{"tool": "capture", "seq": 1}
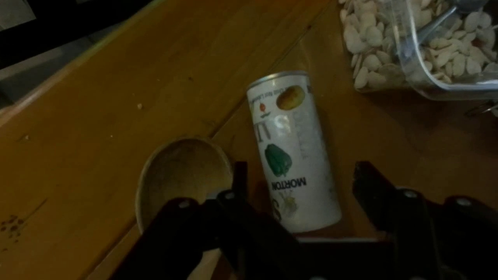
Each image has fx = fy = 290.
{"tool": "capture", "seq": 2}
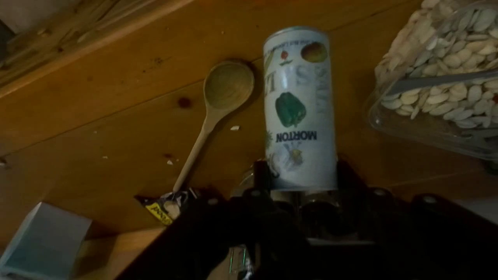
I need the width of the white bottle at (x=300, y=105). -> 1.5 inches.
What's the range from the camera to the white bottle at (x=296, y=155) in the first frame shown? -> 6.1 inches.
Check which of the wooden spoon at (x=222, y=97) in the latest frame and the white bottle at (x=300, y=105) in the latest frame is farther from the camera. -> The wooden spoon.
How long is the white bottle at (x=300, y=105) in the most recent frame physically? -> 3.4 inches.
